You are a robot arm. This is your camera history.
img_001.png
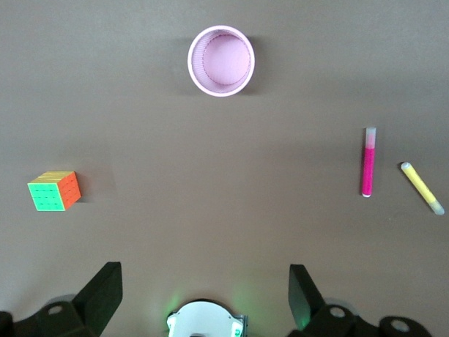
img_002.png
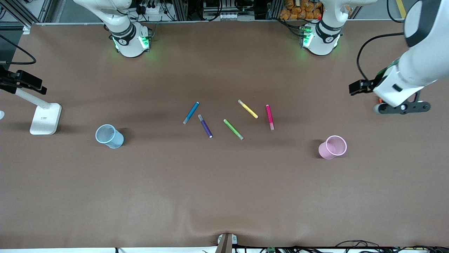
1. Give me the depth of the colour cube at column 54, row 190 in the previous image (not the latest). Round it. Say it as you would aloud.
Fifty-three centimetres.
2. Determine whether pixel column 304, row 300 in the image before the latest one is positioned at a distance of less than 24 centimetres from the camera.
Yes.
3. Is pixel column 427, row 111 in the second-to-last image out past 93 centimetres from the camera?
No.
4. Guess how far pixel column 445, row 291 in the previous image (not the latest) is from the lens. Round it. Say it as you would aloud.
Sixty-one centimetres.
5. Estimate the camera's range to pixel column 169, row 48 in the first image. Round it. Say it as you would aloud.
Forty-seven centimetres.
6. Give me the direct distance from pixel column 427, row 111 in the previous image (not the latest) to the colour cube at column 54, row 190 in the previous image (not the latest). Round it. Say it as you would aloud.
Sixty-seven centimetres.
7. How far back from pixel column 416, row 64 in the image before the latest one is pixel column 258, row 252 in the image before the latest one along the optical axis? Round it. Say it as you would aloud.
Sixteen centimetres.
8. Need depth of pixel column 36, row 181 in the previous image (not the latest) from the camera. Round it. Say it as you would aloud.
Fifty-four centimetres.
